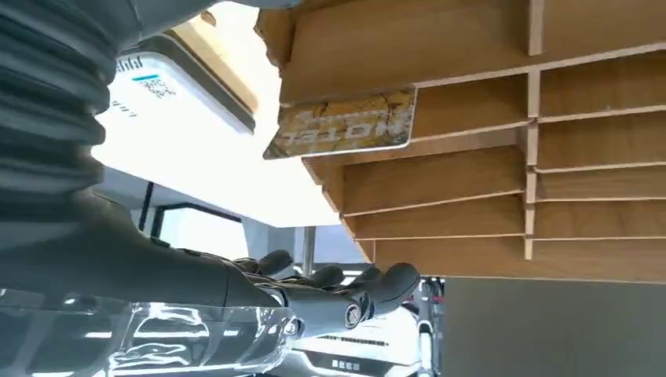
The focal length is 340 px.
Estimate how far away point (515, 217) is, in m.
0.188
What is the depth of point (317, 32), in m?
0.155
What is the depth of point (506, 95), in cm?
13.9
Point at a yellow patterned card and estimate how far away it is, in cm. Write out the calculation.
Location: (346, 126)
Edge pixels: (278, 132), (413, 116)
Apparent span = √((413 − 278)² + (132 − 116)²) = 136 px
Physical span ≈ 5.3 cm
Depth = focal length × physical span / apparent span = 340 × 5.3 / 136 = 13.2 cm
